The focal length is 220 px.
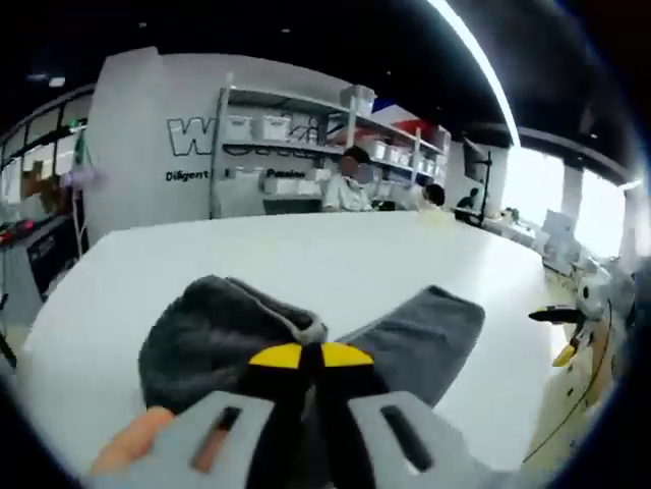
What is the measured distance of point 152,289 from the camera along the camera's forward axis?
0.362 m

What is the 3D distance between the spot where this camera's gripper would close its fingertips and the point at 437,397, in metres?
0.227

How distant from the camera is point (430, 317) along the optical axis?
13.61 inches

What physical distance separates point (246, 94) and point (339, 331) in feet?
7.920

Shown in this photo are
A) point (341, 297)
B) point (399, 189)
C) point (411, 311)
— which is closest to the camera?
point (411, 311)

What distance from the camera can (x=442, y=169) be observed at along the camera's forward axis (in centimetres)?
472.2

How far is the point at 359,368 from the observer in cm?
8.1

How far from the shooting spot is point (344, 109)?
237.7 centimetres

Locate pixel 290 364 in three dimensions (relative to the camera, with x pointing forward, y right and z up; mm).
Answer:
(83, -14, -52)

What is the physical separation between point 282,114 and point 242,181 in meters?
1.688

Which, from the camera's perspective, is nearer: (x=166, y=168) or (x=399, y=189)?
(x=166, y=168)

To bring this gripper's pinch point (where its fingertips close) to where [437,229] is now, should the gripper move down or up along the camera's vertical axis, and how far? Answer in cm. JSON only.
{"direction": "up", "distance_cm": 14.8}

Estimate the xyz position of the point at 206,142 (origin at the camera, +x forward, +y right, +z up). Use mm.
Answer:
(2110, -1386, 1250)

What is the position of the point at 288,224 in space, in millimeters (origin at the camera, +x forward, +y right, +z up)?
(962, -150, 95)

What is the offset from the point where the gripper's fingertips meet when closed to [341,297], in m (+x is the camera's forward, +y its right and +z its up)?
(0.315, 0.044, -0.059)

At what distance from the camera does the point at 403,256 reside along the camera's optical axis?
0.700 m

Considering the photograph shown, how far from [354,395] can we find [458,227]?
165.6 centimetres

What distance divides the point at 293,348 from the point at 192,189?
272.4 centimetres

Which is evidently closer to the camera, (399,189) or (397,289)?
(397,289)

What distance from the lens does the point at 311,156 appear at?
3.058m

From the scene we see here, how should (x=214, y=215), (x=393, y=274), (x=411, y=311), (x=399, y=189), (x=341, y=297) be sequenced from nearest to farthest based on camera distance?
(x=411, y=311) < (x=341, y=297) < (x=393, y=274) < (x=214, y=215) < (x=399, y=189)

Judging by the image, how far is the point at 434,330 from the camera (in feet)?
1.023

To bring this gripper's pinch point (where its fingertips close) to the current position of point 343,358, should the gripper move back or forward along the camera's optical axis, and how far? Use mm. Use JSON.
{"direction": "back", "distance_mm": 35}

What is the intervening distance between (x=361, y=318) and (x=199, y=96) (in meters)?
2.857

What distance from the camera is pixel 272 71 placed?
7.174 ft

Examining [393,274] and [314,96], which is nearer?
[393,274]

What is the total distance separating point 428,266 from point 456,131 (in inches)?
234.64
